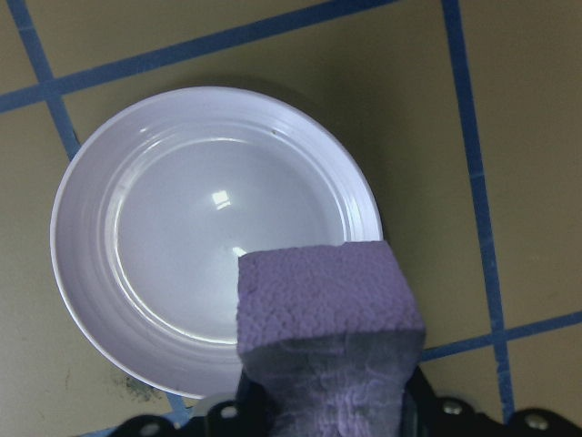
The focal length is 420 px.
Depth estimate for the small matte purple cube located at (326, 328), please. (in cm) Reply in plain English.

Somewhere near 12.0 centimetres.

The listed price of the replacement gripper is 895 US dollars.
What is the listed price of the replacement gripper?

895 US dollars

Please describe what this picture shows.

A wrist or hand-held camera looks down as a purple block-like object is held over the edge of a pale round plate on a tan surface marked with blue lines.

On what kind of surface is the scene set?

A tan surface with blue grid lines

Is it the case that the spot at pixel (171, 206) is closer to the camera than the spot at pixel (401, 291)? Return a boolean.

false

What's the distance to the glossy pale lavender plastic plate located at (137, 273) from the camera position (cm)? Reply in plain English.

Maybe 27.6 centimetres.

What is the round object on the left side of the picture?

It is a pale, glossy plate.

